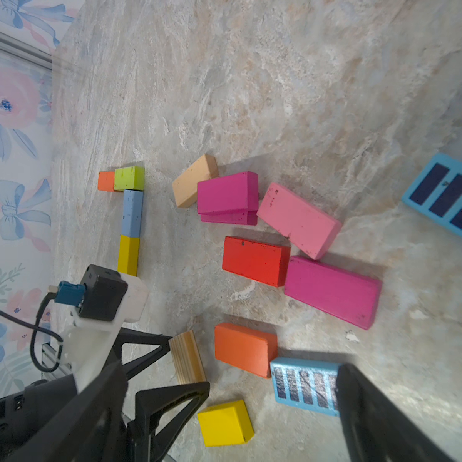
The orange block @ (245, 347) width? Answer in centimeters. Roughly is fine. 3 cm wide.
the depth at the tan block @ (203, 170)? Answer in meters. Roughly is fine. Roughly 0.26 m from the viewpoint.
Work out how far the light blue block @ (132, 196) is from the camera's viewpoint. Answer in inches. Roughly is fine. Maybe 14 in.
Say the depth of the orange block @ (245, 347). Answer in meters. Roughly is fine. I'd say 0.22 m.
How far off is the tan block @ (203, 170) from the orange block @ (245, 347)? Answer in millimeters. It comes to 161 mm.
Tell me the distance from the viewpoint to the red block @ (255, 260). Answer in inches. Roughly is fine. The camera is 9 in from the red block @ (255, 260).
